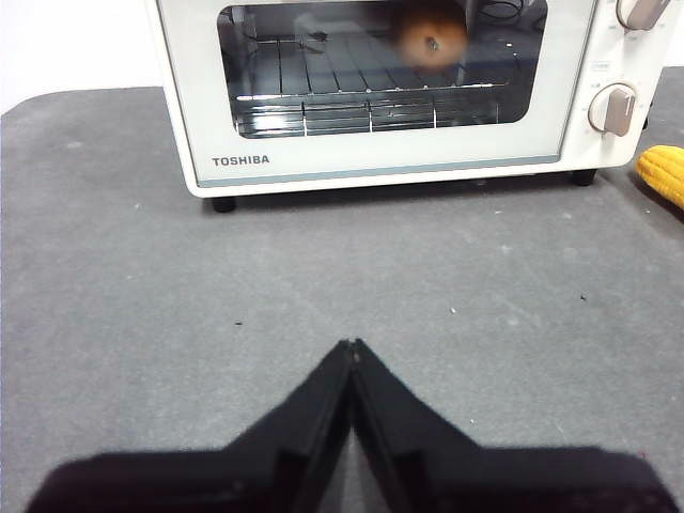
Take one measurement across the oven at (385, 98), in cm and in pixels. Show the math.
Real size ≈ 35.4 cm
Opposite edges: (167, 98), (651, 98)
Size in the image = 651 − 167 = 484 px
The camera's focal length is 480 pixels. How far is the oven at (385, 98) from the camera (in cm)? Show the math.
Distance from the camera = focal length × real size / size in the image = 480 × 35.4 / 484 = 35.1 cm
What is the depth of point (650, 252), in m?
0.35
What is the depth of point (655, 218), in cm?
38.7
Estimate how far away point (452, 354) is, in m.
0.27
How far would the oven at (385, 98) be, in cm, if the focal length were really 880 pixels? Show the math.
Distance from the camera = focal length × real size / size in the image = 880 × 35.4 / 484 = 64.4 cm
